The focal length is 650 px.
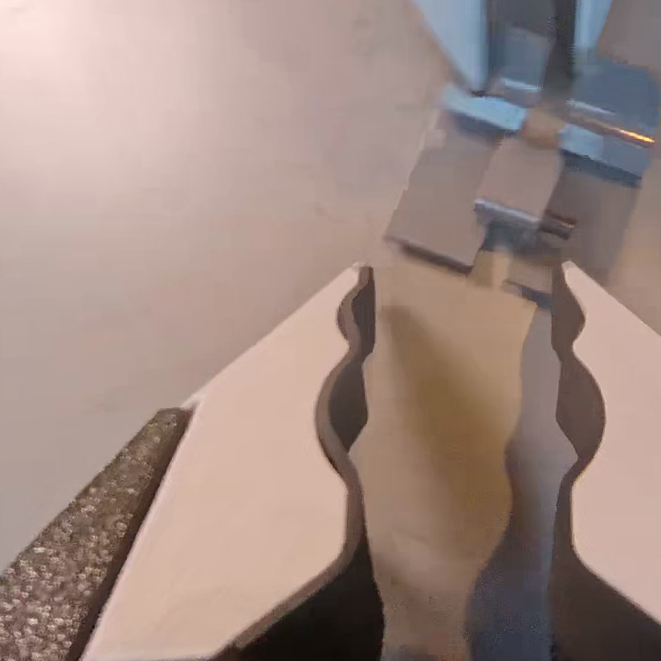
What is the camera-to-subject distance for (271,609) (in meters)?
0.07

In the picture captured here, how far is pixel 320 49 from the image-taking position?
18.1cm

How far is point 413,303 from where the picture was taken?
15.9cm

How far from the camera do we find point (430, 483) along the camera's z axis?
14.7 cm

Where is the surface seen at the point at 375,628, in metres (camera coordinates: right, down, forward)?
(0.012, 0.064, 0.139)

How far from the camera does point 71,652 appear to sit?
0.229ft

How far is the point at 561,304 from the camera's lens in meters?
0.12

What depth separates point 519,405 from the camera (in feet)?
0.48

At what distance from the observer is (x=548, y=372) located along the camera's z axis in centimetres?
14.7

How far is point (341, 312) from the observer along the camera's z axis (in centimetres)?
12.0
